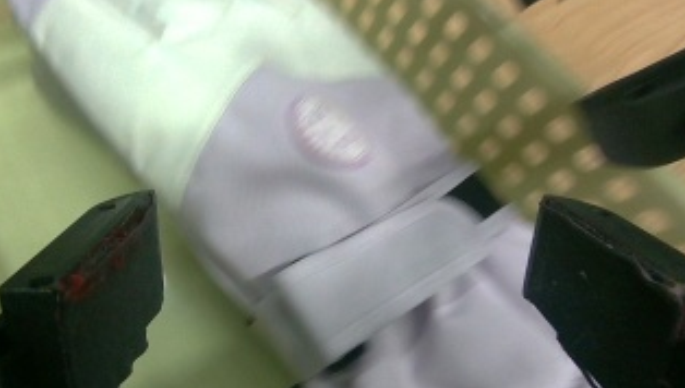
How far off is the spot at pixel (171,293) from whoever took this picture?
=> 7.2in
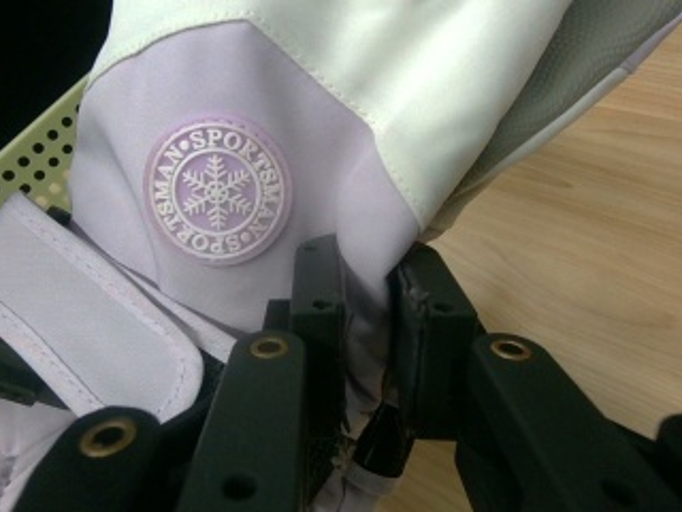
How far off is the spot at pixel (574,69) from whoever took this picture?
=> 3.6in
